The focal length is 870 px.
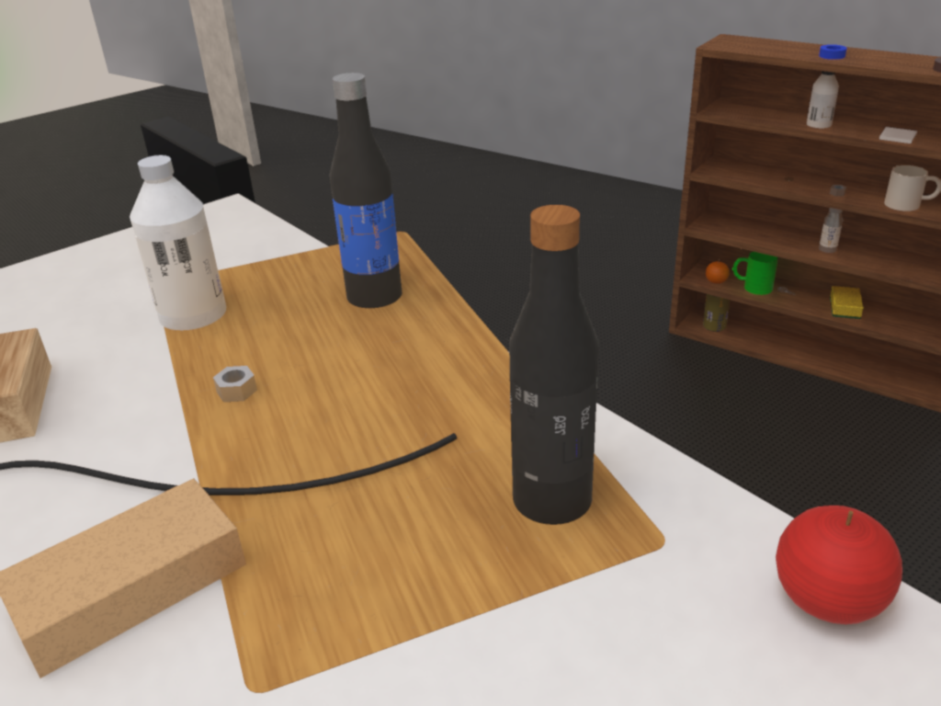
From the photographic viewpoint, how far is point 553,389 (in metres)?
0.565

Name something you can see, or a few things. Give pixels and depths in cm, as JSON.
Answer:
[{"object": "bottle", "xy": [363, 202], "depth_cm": 84.3}]

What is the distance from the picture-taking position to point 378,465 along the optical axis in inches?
27.02

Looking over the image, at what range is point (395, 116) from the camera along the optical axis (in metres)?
4.089

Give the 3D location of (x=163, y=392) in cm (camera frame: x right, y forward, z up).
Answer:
(-28.3, 79.7, -3.6)

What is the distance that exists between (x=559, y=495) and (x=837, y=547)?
185 mm

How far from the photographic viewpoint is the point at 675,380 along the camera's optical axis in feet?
7.663

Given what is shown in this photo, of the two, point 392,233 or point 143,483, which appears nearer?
point 143,483

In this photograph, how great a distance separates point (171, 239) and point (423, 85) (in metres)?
3.265

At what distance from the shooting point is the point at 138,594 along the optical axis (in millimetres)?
560

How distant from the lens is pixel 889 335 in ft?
7.071

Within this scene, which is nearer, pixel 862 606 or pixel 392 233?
pixel 862 606

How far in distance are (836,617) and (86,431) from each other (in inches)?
23.85

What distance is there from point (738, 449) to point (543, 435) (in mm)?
1620

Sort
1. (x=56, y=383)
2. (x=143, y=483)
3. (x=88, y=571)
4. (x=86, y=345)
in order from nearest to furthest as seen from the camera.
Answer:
1. (x=88, y=571)
2. (x=143, y=483)
3. (x=56, y=383)
4. (x=86, y=345)

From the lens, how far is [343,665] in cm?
53.9

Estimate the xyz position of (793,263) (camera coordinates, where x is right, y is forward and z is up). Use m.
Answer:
(0.886, 2.376, 0.246)

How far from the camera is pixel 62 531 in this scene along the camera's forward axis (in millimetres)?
649
